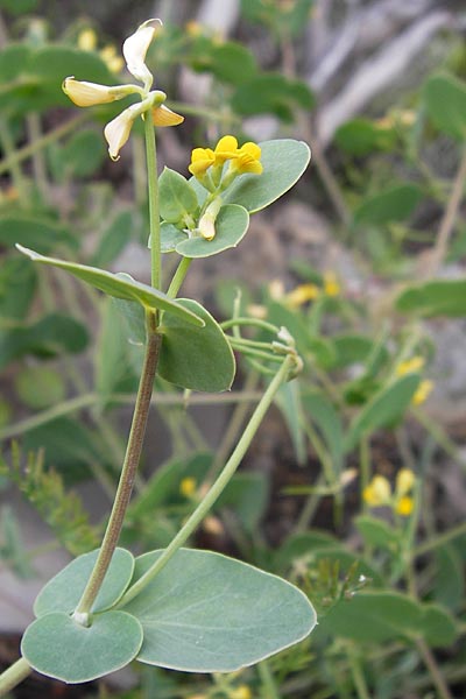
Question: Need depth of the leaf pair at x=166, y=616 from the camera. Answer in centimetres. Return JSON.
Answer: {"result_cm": 17.7}

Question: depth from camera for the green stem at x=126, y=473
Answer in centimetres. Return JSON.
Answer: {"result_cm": 16.8}

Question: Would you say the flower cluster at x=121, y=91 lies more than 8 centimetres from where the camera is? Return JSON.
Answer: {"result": true}

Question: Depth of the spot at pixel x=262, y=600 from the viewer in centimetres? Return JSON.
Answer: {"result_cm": 17.4}

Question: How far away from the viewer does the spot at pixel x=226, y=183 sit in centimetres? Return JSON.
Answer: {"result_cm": 16.9}

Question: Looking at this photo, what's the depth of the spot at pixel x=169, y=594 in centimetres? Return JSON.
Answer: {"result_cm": 18.0}

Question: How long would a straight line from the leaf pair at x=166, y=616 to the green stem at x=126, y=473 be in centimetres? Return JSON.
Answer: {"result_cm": 2.4}

